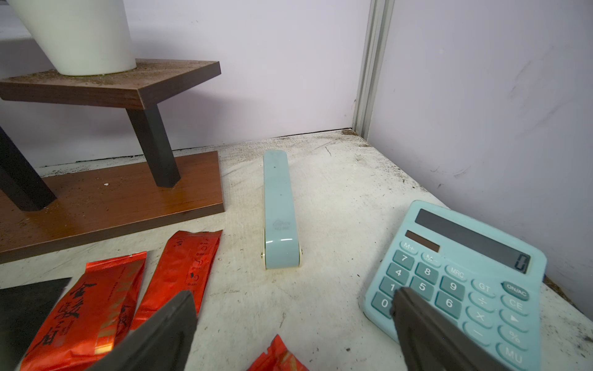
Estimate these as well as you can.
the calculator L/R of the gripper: right
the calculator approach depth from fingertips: 81 mm
